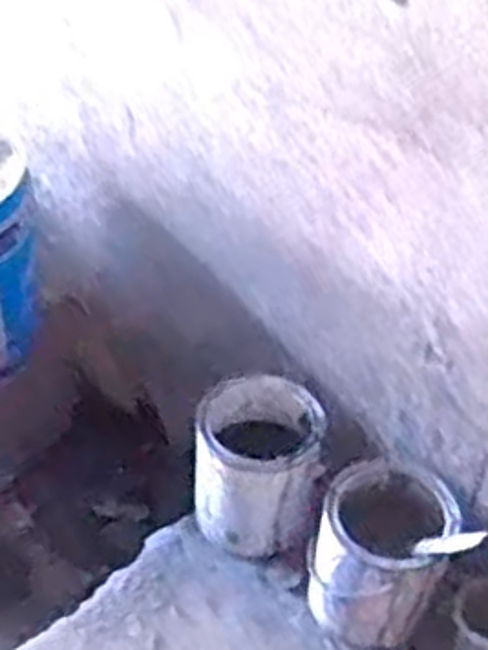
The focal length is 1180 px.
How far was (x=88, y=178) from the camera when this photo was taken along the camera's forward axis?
1.866 m

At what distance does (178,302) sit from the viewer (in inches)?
73.75

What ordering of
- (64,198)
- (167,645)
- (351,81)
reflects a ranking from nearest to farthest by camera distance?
(351,81) → (167,645) → (64,198)

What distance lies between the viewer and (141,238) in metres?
1.854

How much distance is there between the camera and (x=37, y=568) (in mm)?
1973

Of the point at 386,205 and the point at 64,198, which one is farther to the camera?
the point at 64,198

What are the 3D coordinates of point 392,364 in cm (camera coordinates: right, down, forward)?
(20.5, 5.6, 163.4)

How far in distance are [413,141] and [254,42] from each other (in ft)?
0.795

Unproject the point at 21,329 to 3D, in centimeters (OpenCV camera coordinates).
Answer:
(-34.7, 0.9, 184.9)

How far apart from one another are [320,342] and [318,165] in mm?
297

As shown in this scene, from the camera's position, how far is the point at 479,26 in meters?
1.236

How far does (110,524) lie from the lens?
1994mm

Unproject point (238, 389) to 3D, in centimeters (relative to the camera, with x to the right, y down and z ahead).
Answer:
(-0.8, 9.3, 166.7)

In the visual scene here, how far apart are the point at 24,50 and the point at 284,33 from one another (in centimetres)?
52.5

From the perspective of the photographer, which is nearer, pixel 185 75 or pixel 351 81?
pixel 351 81

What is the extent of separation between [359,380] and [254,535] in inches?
10.65

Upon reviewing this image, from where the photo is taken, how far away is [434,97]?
132.9 cm

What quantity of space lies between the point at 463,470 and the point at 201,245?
0.506m

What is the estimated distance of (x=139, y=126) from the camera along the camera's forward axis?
171.9 centimetres

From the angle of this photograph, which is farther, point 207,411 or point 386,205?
point 207,411

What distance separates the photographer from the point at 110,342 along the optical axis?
2003mm

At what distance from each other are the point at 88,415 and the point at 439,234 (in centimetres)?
80.3

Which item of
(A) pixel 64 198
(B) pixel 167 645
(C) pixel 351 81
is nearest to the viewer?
(C) pixel 351 81
